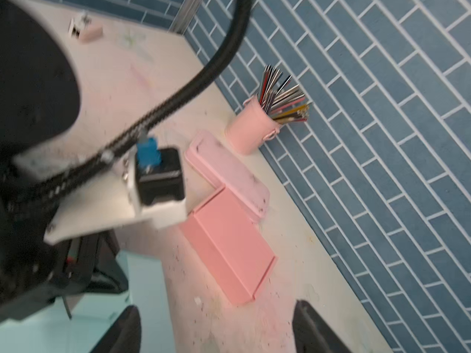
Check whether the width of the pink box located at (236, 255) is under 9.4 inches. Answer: Yes
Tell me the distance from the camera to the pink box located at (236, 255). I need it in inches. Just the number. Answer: 15
